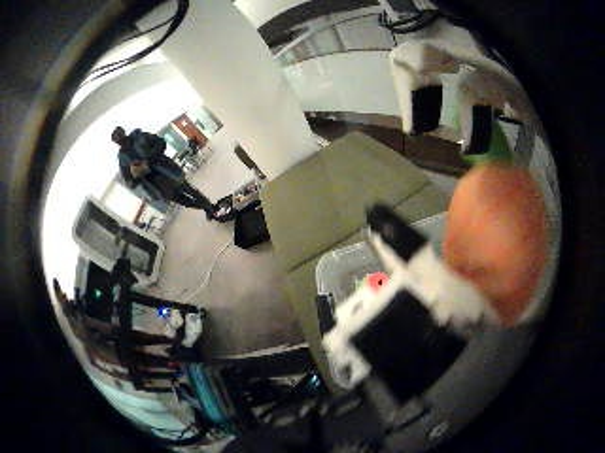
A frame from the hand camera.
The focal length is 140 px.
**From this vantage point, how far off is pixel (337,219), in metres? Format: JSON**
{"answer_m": 0.565}

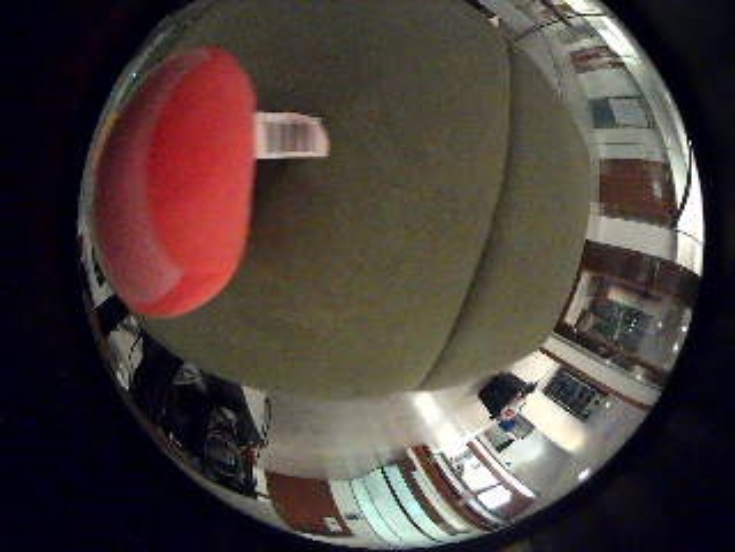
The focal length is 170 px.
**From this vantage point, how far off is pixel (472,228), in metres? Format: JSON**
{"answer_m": 0.174}

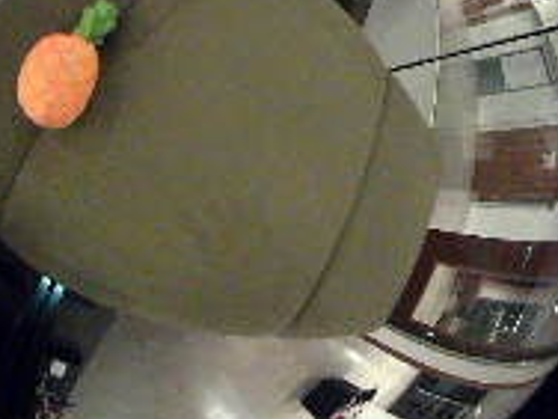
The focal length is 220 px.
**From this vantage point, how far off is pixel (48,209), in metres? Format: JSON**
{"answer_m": 0.198}

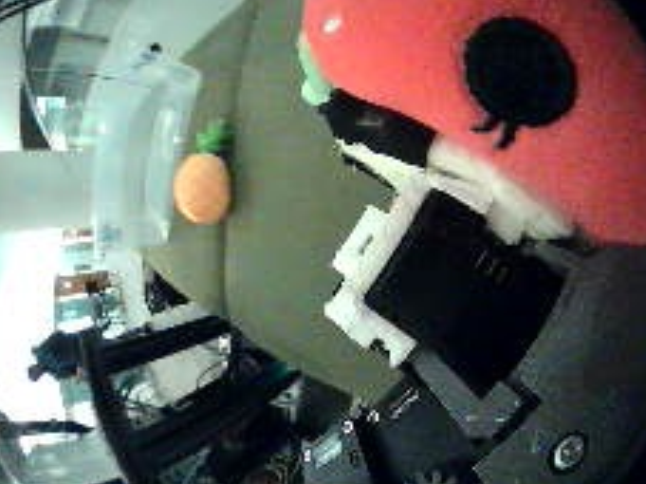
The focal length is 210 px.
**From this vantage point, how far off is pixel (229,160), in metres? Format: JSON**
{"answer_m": 0.324}

